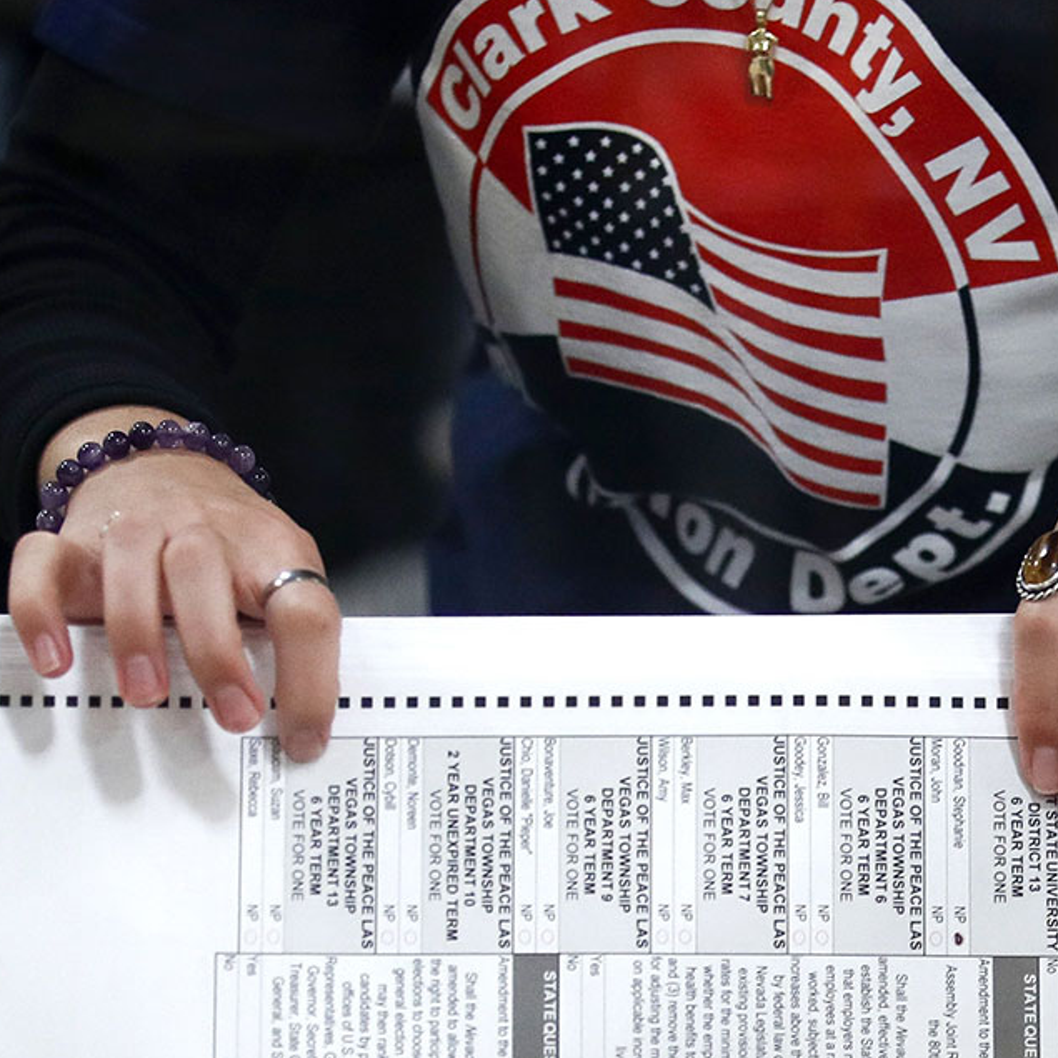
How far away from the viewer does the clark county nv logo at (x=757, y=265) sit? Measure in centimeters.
approx. 110.4 centimeters
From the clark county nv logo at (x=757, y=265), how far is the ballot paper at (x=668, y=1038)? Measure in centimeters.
approx. 25.5 centimeters
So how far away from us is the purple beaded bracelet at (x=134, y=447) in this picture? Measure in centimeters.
approx. 105.6 centimeters
